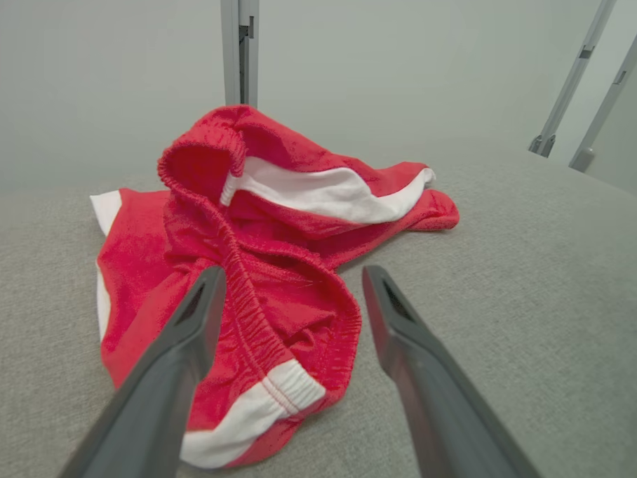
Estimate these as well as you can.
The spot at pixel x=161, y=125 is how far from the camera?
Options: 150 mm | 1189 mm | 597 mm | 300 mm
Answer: 597 mm
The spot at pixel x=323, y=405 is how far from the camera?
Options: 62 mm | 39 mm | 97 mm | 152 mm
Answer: 152 mm
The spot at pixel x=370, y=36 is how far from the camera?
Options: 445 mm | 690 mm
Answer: 690 mm
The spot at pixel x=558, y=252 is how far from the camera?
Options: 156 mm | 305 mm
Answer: 305 mm
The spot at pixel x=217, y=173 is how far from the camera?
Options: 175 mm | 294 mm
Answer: 175 mm
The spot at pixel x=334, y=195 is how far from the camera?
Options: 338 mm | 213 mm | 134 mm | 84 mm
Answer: 213 mm
